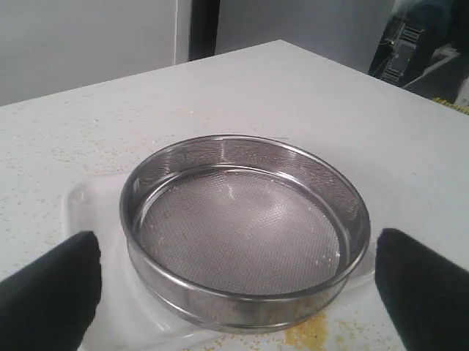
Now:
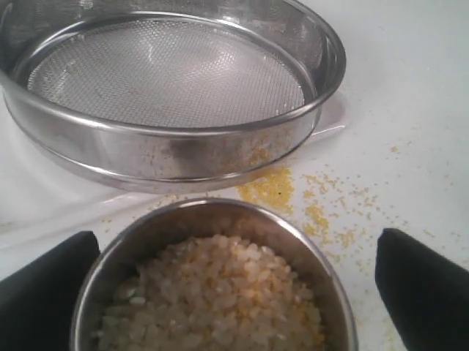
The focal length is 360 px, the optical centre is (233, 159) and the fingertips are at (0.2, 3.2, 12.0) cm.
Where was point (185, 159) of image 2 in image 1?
[247, 314]
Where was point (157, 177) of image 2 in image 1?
[224, 322]
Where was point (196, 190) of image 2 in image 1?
[252, 333]
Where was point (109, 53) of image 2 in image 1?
[194, 201]
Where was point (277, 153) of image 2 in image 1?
[314, 307]
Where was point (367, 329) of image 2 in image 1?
out of view
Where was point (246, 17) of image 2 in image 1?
[298, 172]
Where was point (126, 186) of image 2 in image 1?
[202, 326]
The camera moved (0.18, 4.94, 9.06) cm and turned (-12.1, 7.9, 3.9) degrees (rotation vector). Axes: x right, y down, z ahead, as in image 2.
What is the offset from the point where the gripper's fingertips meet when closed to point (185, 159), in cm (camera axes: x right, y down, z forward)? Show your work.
In image 1: (247, 314)
Lens distortion: small
Corrected for the turn = (247, 314) rotated by (12.1, -7.9, -3.9) degrees = (205, 231)
Shift in y = 231 − 159 = 72 px
Pixels from centre = 231 − 159 = 72 px
Depth = (focal length × move down − pixels from centre × move ahead) / shift = (360 × 4.94 − 72 × 9.06) / 72 = (1778.4 − 652.32) / 72 = 1126.08 / 72 = 15.6 cm
Right of the camera = (x − centre x) × depth / focal length = (185 − 233) × 15.6 / 360 = -2.1 cm
Down from the camera = (y − centre y) × depth / focal length = (159 − 159) × 15.6 / 360 = 0.0 cm
Offset = (right, down, depth) − fingertips = (-2.1, 0.0, 15.6) − (0.2, 3.2, 12.0) = (-2.3, -3.2, 3.6) cm
Is that point where the fingertips would close? no
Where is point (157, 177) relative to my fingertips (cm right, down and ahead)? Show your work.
In image 1: (224, 322)
Lens distortion: small
Corrected for the turn = (224, 322) rotated by (12.1, -7.9, -3.9) degrees = (184, 240)
Shift in y = 240 − 177 = 63 px
Pixels from centre = 240 − 159 = 81 px
Depth = (focal length × move down − pixels from centre × move ahead) / shift = (360 × 4.94 − 81 × 9.06) / 63 = (1778.4 − 733.86) / 63 = 1044.54 / 63 = 16.6 cm
Right of the camera = (x − centre x) × depth / focal length = (157 − 233) × 16.6 / 360 = -3.5 cm
Down from the camera = (y − centre y) × depth / focal length = (177 − 159) × 16.6 / 360 = 0.8 cm
Offset = (right, down, depth) − fingertips = (-3.5, 0.8, 16.6) − (0.2, 3.2, 12.0) = (-3.7, -2.4, 4.6) cm
Is that point where the fingertips would close? no
